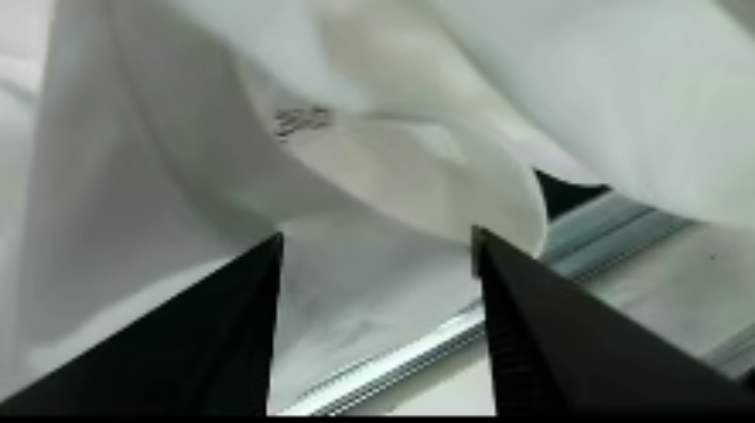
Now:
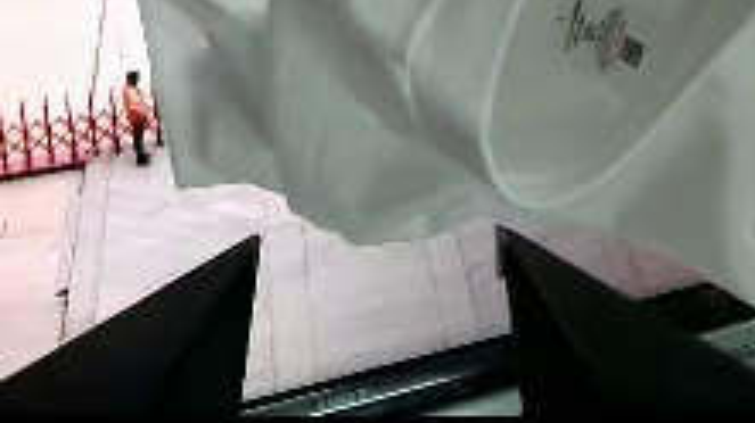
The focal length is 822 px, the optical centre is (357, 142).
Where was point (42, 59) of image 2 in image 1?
out of view
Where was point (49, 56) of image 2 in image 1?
out of view
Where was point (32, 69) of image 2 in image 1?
out of view
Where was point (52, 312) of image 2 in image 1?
out of view
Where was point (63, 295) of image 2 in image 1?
out of view
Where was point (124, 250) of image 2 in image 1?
out of view
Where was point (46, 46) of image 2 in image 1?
out of view
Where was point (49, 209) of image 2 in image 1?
out of view
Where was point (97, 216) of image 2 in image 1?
out of view
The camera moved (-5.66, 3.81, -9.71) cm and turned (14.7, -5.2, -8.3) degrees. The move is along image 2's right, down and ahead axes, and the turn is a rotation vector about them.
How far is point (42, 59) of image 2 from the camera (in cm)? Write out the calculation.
Same point in image 1: out of view, so can't triangulate
Estimated depth ≈ 35.2 cm
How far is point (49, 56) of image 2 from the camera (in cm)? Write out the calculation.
Same point in image 1: out of view, so can't triangulate
Estimated depth ≈ 35.2 cm
